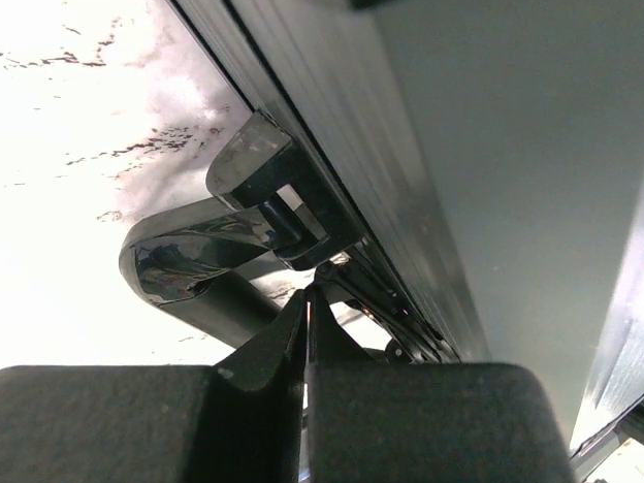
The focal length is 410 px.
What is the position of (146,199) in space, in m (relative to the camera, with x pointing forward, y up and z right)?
(0.116, 0.012, -0.050)

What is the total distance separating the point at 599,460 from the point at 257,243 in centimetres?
71.4

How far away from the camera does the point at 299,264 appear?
102 mm

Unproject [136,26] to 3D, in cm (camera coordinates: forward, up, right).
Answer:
(9.2, 4.9, -4.2)

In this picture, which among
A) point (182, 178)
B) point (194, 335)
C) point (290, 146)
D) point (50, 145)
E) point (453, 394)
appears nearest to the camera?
point (453, 394)

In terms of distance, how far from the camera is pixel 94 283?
123 millimetres

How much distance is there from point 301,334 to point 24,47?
0.089 m

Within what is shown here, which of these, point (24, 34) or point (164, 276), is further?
point (164, 276)

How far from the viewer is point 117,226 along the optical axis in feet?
0.382

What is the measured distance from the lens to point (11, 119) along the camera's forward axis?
9.0 centimetres

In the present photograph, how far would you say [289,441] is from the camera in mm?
66

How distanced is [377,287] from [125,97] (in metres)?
0.090

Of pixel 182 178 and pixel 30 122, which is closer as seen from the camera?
pixel 30 122

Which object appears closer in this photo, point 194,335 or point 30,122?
point 30,122

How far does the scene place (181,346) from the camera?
0.516ft

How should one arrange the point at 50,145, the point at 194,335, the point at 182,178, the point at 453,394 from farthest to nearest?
the point at 194,335 > the point at 182,178 > the point at 50,145 > the point at 453,394

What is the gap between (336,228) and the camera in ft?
0.311

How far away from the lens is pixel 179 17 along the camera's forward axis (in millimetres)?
94

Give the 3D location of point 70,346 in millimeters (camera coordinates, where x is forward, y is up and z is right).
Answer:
(131, -34, -82)

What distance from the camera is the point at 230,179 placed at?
0.265 feet

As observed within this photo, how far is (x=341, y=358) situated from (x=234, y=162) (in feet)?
0.150

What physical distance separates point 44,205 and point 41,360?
0.057 m

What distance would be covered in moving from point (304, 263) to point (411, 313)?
1.68 inches
